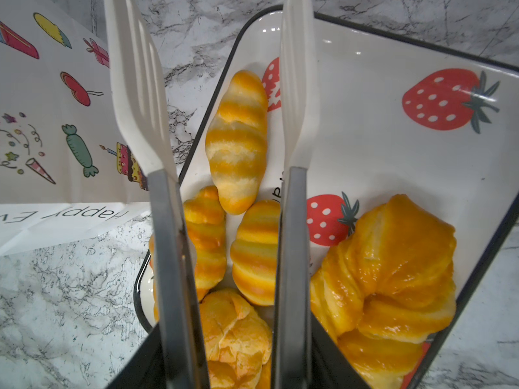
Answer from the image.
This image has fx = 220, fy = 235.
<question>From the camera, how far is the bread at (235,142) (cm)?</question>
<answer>Estimated at 20 cm.</answer>
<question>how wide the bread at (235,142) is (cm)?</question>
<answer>roughly 6 cm</answer>
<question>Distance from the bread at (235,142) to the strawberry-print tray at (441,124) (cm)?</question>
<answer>I get 17 cm.</answer>
